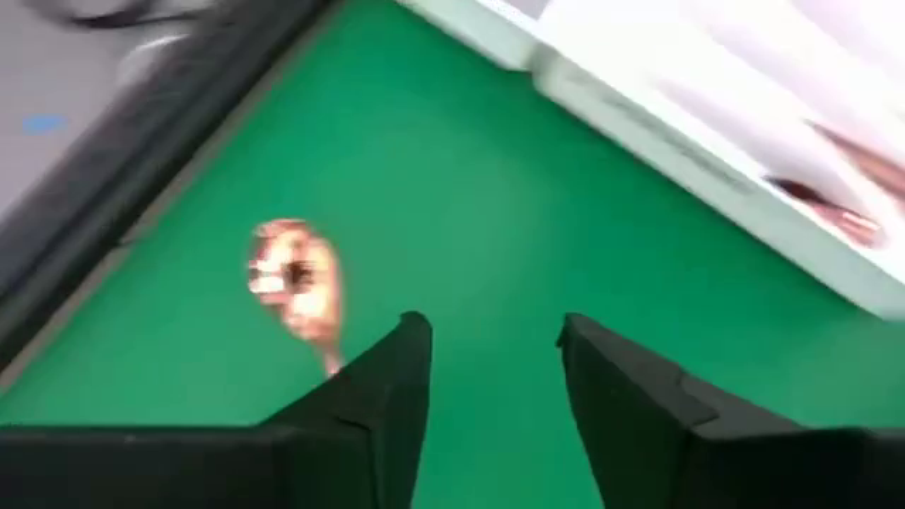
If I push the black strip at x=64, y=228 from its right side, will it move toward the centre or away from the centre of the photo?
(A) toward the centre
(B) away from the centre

(B) away from the centre

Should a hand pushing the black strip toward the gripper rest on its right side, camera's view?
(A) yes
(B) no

(B) no

